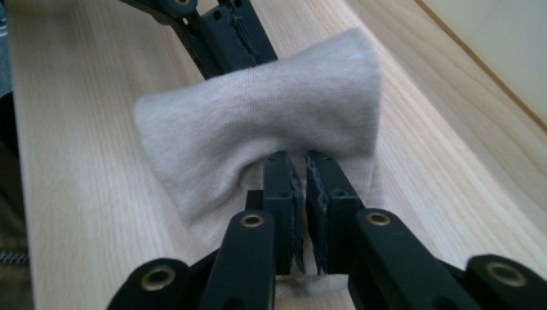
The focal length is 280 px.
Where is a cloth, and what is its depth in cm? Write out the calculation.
Pixel: (294, 106)
Edge pixels: (163, 183), (378, 113)
Apparent size = √((378 − 163)² + (183 − 113)²) = 226 px
Physical size ≈ 6.8 cm
Distance = focal length × physical size / apparent size = 280 × 6.8 / 226 = 8.4 cm
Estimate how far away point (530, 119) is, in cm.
14.8
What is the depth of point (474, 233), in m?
0.12
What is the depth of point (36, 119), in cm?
14.2
